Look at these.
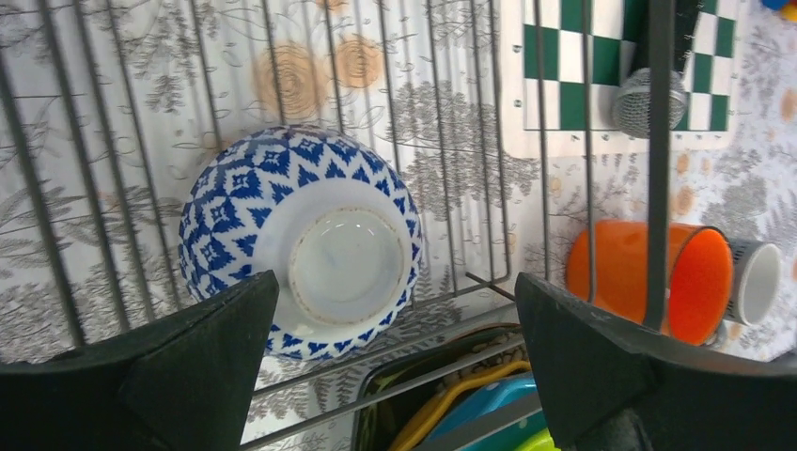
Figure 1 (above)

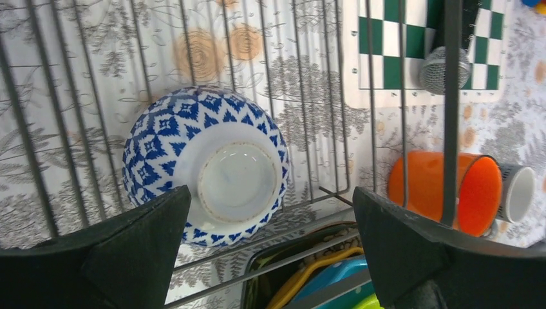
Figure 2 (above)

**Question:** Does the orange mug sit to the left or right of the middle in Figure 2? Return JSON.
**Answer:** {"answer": "right"}

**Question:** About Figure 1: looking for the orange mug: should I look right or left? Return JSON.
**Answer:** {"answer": "right"}

